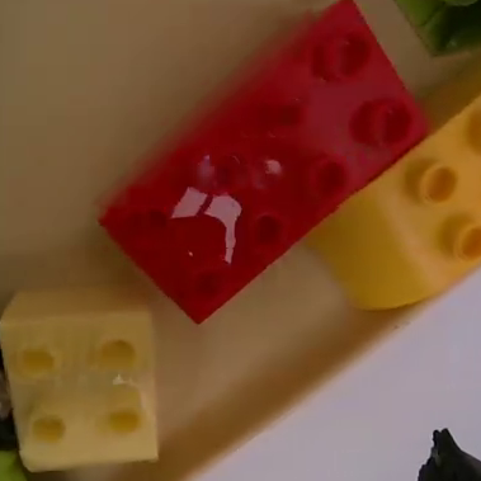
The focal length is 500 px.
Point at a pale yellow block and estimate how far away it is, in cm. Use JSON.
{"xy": [80, 380], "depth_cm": 11.0}
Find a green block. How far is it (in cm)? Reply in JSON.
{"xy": [472, 10], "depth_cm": 10.3}
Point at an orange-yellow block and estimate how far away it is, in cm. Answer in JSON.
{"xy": [454, 188], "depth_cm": 10.3}
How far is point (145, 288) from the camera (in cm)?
12.7
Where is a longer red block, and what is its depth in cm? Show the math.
Location: (264, 161)
Edges: (142, 268), (390, 60)
Size in pixels = sqrt((390 - 142)^2 + (268 - 60)^2) = 324 px
Real size ≈ 6.4 cm
Distance = focal length * real size / size in pixels = 500 * 6.4 / 324 = 9.9 cm
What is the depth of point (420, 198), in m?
0.103
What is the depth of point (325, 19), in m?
0.092
